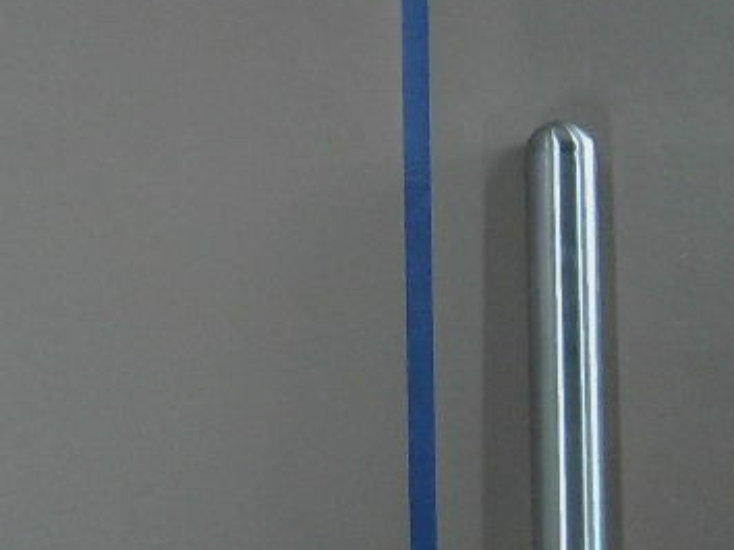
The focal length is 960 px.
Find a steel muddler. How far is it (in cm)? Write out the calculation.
Location: (569, 401)
Opposite edges: (531, 397), (606, 397)
Size in pixels = 606 − 531 = 75 px
True size ≈ 2.6 cm
Depth = focal length × true size / size in pixels = 960 × 2.6 / 75 = 33.3 cm
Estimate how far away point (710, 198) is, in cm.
35.8
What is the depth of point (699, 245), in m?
0.358
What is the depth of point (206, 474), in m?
0.354
